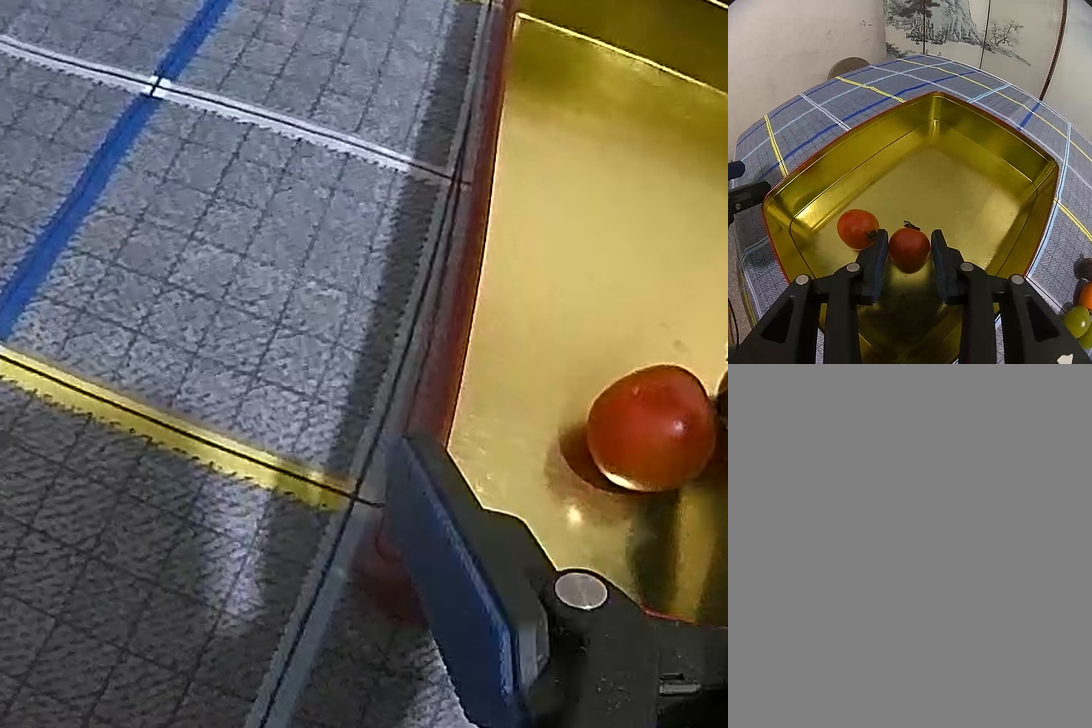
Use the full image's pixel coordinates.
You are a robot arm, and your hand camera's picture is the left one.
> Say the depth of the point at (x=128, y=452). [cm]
17.2
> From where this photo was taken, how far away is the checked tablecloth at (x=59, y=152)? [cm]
20.7
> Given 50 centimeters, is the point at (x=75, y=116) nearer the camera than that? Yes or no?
Yes
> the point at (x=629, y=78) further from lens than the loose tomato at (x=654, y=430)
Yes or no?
Yes
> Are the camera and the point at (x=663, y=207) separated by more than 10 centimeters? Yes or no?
Yes
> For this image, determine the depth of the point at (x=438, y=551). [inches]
3.9
